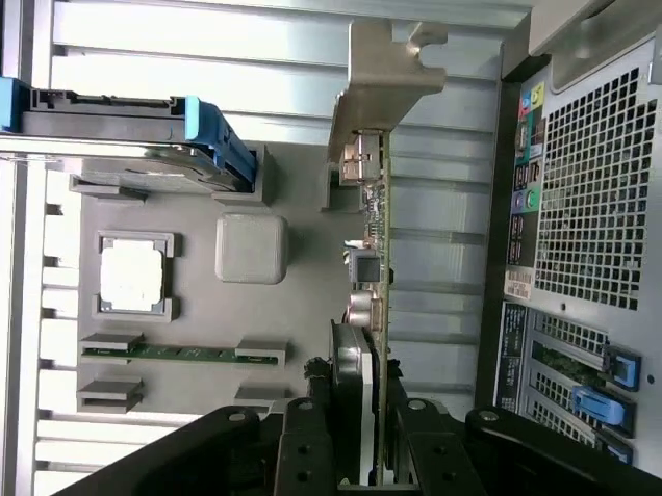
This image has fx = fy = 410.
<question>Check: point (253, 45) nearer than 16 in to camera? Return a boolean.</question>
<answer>true</answer>
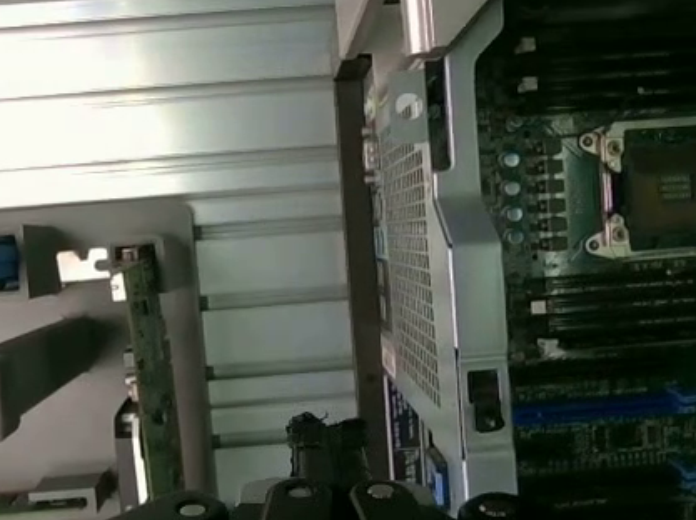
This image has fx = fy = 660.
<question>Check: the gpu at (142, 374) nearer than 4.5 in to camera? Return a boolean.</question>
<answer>false</answer>
